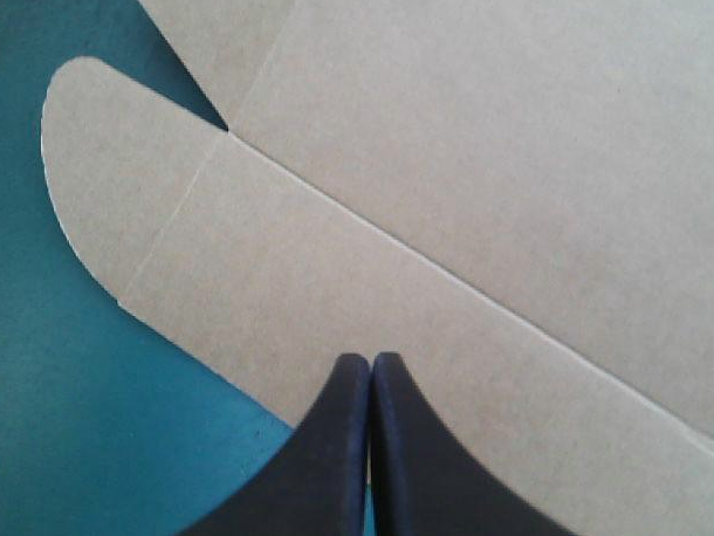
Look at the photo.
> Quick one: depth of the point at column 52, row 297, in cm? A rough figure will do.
27
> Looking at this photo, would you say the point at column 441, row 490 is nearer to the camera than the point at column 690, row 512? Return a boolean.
true
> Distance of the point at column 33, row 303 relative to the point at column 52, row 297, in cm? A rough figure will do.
1
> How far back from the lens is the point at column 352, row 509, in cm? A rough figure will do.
7
